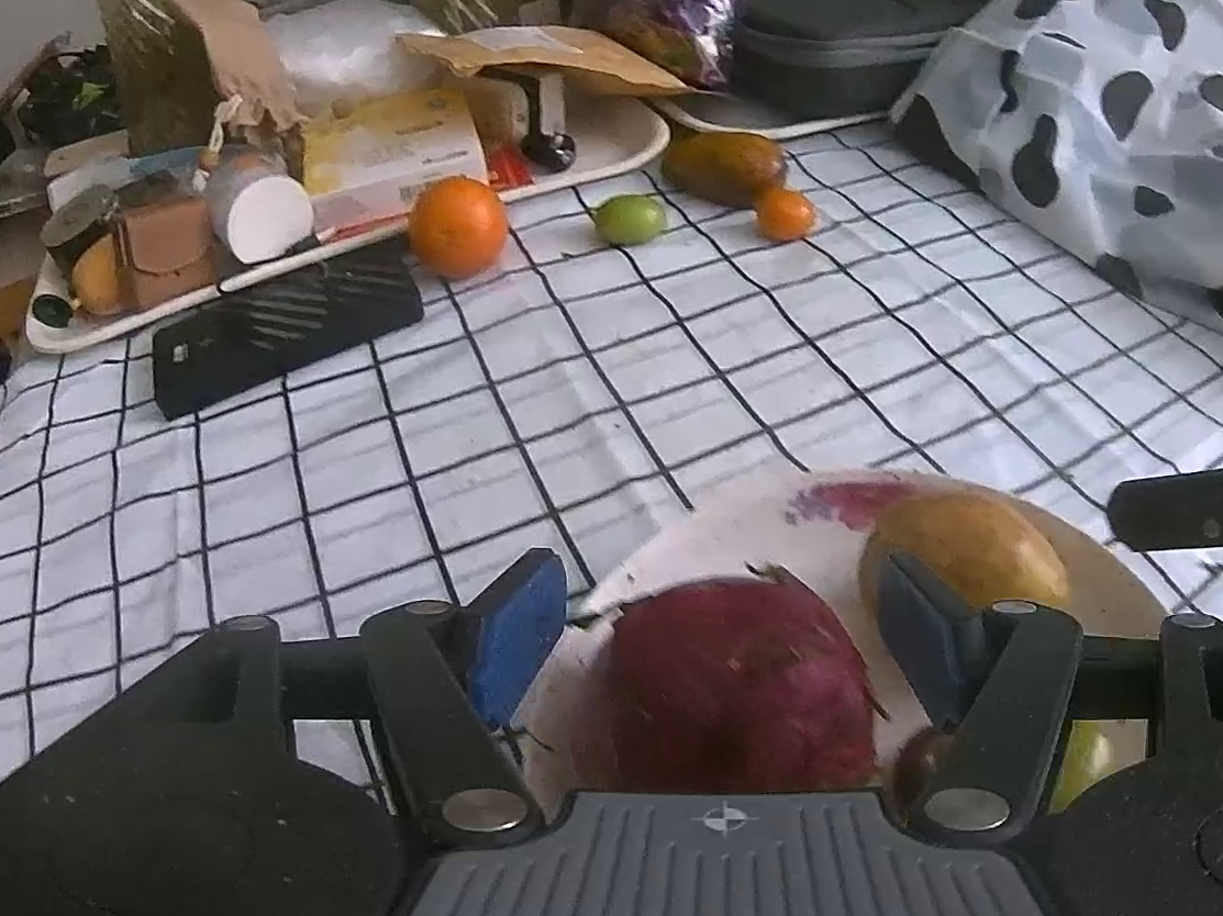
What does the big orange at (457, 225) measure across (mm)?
51 mm.
